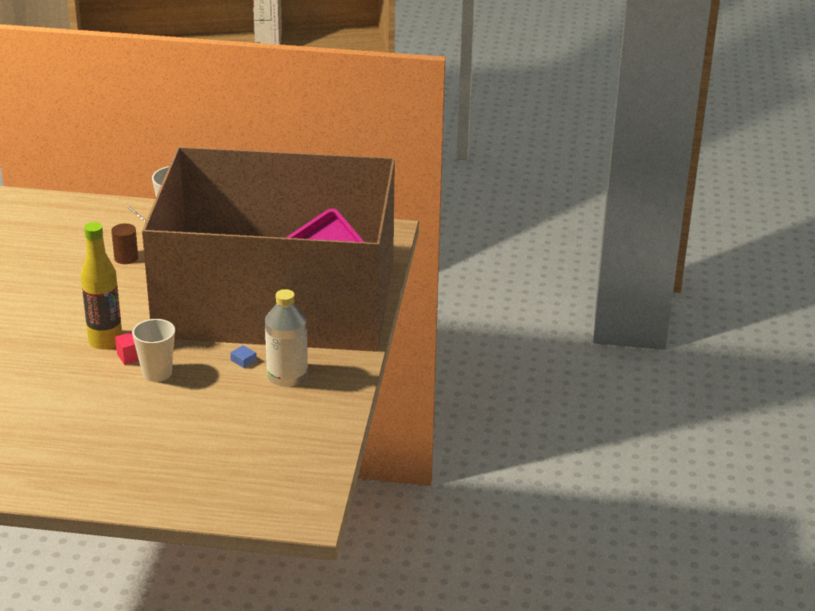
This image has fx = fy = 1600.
The bottle at 286,342 and the point at 364,104 sit about 87cm from each other.
The point at 92,34 lies at roughly 335cm from the camera.
The z-distance from the camera to the block at 243,356 is 273cm.
Measured point to point, the block at 243,356 and the cube at 126,348 are 20cm apart.
The point at 385,163 and the cylinder at 125,243 sit about 51cm from each other.
The straight-line distance between the point at 92,34 and the point at 556,465 is 155cm.
The cylinder at 125,243 sits 297cm from the camera.
